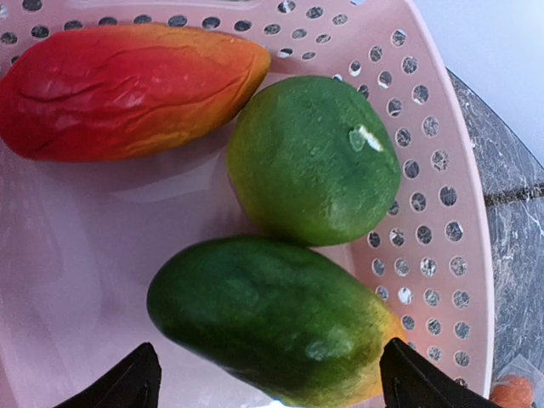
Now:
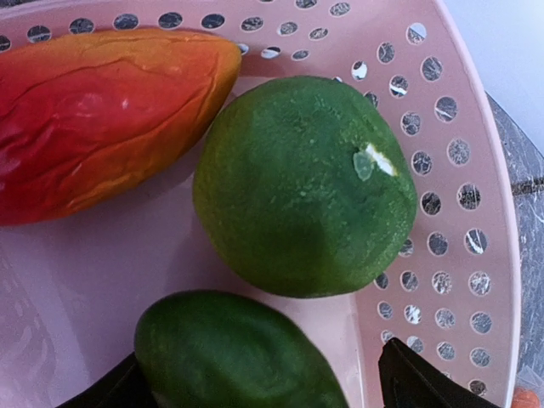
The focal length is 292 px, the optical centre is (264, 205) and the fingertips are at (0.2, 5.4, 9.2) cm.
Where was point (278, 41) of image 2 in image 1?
[292, 44]
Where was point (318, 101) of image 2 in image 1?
[324, 92]
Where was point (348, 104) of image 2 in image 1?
[346, 96]
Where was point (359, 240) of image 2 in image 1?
[352, 192]
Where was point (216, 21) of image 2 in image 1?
[245, 26]
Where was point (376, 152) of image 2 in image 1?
[367, 133]
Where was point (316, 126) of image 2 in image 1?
[322, 109]
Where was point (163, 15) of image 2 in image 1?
[206, 19]
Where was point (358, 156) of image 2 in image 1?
[352, 133]
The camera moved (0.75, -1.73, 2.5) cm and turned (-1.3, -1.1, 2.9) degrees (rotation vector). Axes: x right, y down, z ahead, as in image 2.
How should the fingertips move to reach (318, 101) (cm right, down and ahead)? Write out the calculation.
Same point in image 1: (324, 92)
Lens distortion: too large to triangulate
Estimated depth ≈ 7.7 cm
Right of the camera ≈ 1.5 cm
Down from the camera ≈ -2.9 cm
Offset = (right, down, depth) − fingertips = (1.5, -2.9, 7.7) − (0.2, 5.4, 9.2) = (1.3, -8.3, -1.5) cm
Between the fingers? no
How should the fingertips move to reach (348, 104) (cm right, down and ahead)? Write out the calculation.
Same point in image 1: (346, 96)
Lens distortion: too large to triangulate
Estimated depth ≈ 8.0 cm
Right of the camera ≈ 2.4 cm
Down from the camera ≈ -2.9 cm
Offset = (right, down, depth) − fingertips = (2.4, -2.9, 8.0) − (0.2, 5.4, 9.2) = (2.2, -8.3, -1.2) cm
Between the fingers? no
